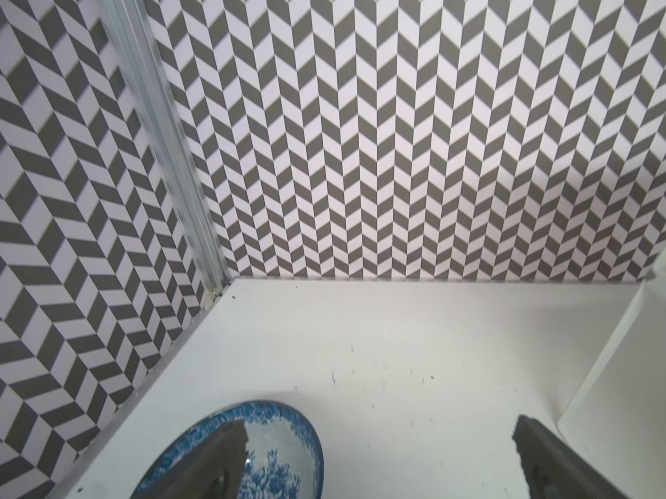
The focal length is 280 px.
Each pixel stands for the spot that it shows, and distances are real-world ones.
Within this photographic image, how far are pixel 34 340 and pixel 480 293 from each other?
0.511 m

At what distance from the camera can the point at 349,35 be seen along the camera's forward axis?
347 millimetres

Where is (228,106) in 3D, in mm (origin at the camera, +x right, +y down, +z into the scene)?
(-138, -179, 403)

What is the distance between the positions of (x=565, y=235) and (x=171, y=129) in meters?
0.594

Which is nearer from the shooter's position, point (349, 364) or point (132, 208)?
point (349, 364)

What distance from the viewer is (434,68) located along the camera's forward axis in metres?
0.346

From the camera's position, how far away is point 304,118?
39.6 centimetres

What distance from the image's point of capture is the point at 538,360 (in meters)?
0.292

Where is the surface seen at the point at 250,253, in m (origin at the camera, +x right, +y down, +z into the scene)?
(-0.139, 0.010, 0.503)

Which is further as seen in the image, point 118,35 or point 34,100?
point 118,35

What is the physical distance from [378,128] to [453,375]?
30.7 centimetres

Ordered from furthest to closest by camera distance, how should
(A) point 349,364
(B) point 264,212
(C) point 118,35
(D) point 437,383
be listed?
(B) point 264,212, (C) point 118,35, (A) point 349,364, (D) point 437,383

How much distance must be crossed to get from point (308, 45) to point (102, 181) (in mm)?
281

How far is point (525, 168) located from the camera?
378 millimetres

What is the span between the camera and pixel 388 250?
46.4cm

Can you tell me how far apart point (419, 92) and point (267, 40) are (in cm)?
19.6

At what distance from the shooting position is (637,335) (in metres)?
0.163

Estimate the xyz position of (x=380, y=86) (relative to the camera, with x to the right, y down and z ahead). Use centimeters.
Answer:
(6.4, -19.5, 36.4)

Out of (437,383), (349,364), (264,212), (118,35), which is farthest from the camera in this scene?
(264,212)

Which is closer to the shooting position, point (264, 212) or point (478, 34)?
point (478, 34)

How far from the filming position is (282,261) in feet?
1.648

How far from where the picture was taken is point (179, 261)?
0.464 metres

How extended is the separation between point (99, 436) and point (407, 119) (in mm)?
505
